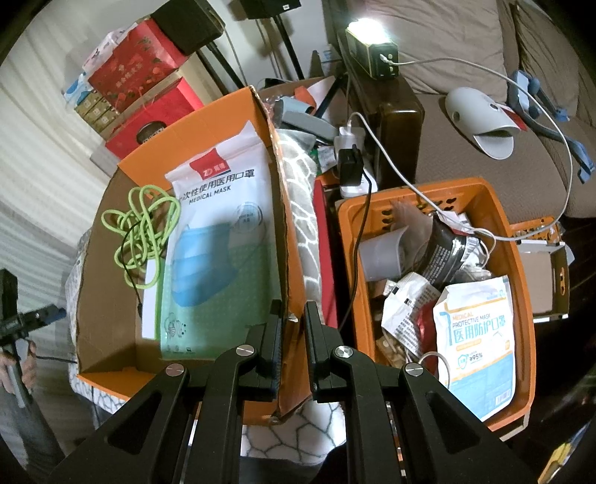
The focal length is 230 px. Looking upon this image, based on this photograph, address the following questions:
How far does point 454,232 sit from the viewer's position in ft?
0.673

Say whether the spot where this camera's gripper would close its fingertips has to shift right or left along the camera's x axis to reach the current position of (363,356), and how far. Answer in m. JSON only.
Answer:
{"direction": "right", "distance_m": 0.025}

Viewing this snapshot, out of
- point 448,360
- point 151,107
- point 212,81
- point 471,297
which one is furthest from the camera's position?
point 212,81

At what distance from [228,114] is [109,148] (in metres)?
0.600

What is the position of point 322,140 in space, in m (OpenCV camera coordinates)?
(0.073, -0.266, 0.520)

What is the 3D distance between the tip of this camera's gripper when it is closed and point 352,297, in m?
0.134

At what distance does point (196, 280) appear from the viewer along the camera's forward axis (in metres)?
0.215

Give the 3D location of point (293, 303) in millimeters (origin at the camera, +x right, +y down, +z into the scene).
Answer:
(0, 27, 110)

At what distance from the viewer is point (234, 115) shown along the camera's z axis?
9.33 inches

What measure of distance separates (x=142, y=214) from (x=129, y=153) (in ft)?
1.652

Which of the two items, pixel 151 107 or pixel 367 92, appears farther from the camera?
pixel 151 107

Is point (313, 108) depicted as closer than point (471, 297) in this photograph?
No

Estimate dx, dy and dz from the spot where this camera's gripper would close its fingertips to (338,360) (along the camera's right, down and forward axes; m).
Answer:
(0.015, 0.004, -0.055)

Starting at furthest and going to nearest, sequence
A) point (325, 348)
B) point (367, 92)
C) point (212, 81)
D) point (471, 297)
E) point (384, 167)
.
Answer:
point (212, 81)
point (384, 167)
point (367, 92)
point (471, 297)
point (325, 348)

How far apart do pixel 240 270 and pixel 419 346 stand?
0.206m

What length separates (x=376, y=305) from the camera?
0.947 feet

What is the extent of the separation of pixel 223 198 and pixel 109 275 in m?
0.182

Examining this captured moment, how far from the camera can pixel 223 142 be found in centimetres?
23.7

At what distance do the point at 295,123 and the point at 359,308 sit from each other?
0.469 metres

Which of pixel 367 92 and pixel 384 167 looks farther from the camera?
pixel 384 167

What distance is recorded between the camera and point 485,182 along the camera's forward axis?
0.757ft

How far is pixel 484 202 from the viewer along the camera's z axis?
24.0cm

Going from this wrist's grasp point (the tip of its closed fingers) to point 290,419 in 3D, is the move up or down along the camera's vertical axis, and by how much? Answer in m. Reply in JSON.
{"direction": "down", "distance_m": 0.110}

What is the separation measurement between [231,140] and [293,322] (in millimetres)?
217

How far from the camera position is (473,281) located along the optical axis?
20.9cm

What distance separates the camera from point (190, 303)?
20.6 centimetres

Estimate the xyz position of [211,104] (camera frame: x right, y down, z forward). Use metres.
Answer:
(-0.095, -0.169, 0.219)
